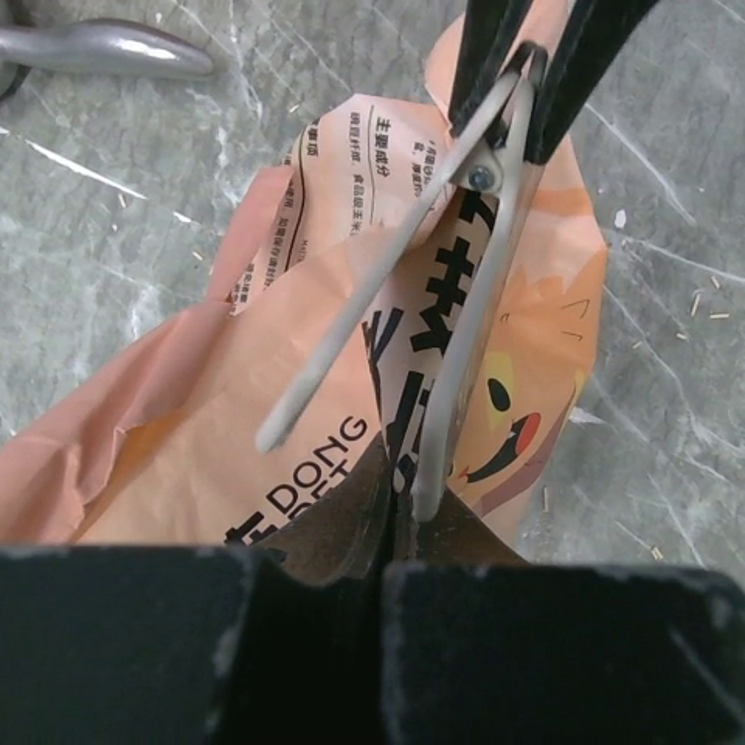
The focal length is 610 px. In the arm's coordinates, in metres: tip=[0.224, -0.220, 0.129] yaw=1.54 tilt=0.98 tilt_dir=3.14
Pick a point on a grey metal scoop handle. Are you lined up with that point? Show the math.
Grey metal scoop handle: at (115, 47)
Going straight down, the gripper lands at: (426, 442)
Error right in the image ≈ -0.119 m
Error up in the image ≈ 0.148 m
Image right, in the arm's axes = (cos(yaw), sin(yaw)) = (cos(1.54), sin(1.54)) = (0.031, 1.000)
Image up, in the arm's axes = (-sin(yaw), cos(yaw)) = (-1.000, 0.031)
Move = error right × image right + error up × image up = -0.119 × (0.031, 1.000) + 0.148 × (-1.000, 0.031) = (-0.152, -0.114) m
Target = tip + move = (0.224, -0.220) + (-0.152, -0.114) = (0.072, -0.334) m
Length of the move = √((-0.152)² + (-0.114)²) = 0.190 m
Lined up (within 0.02 m)? 0.190 ≥ 0.02, so no
